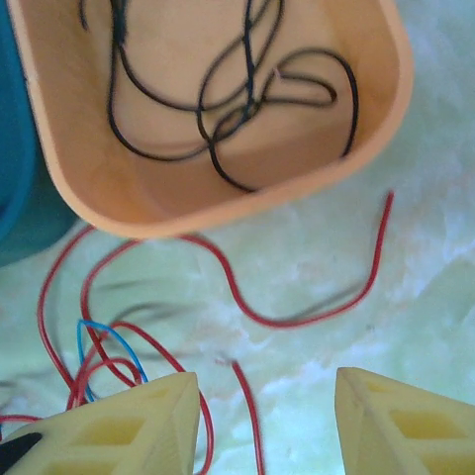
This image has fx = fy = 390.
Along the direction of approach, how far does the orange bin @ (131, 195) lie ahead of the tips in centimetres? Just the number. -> 13.9
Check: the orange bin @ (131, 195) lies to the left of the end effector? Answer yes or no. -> Yes
